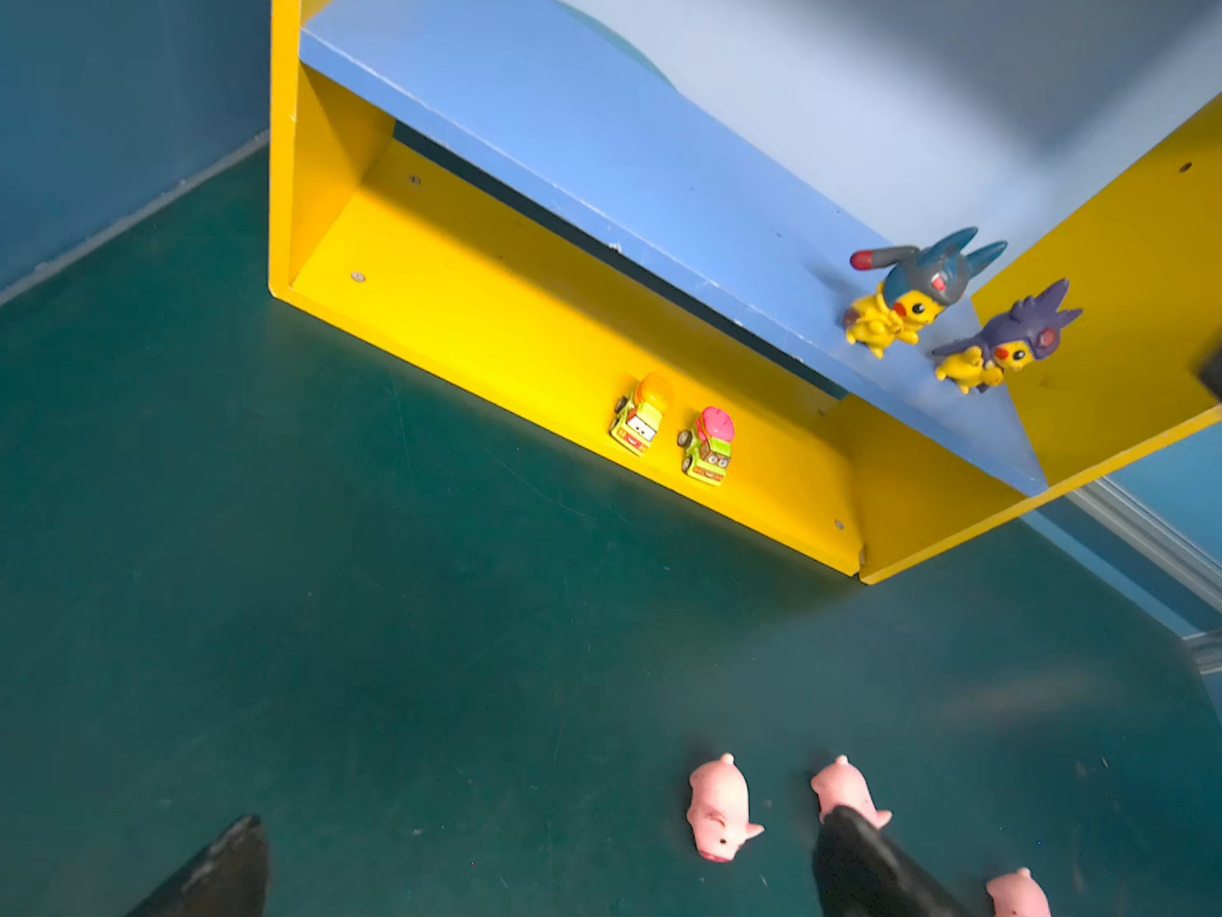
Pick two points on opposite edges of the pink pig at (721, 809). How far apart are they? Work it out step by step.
True size ≈ 3.3 cm
Edge pixels: (689, 821), (747, 800)
Size in pixels = √((747 − 689)² + (821 − 800)²) = 62 px
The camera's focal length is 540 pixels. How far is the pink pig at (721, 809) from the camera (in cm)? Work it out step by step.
Distance = focal length × true size ÷ size in pixels = 540 × 3.3 ÷ 62 = 28.7 cm
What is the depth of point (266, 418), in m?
0.300
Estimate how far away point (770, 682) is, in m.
0.364
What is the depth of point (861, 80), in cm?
43.9
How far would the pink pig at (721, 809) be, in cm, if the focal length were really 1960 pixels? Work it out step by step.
Distance = focal length × true size ÷ size in pixels = 1960 × 3.3 ÷ 62 = 104.3 cm
